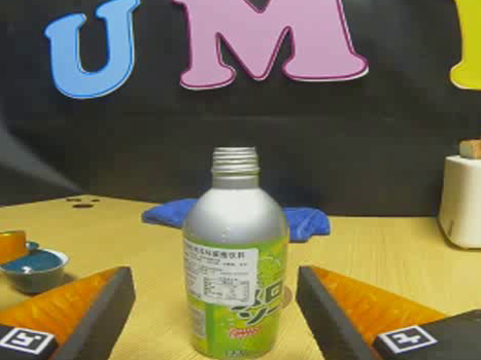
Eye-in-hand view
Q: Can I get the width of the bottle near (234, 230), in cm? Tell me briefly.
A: The span of the bottle near (234, 230) from edge to edge is 5.9 cm.
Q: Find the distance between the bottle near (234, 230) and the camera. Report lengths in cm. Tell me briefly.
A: The bottle near (234, 230) is at a depth of 16.5 cm.
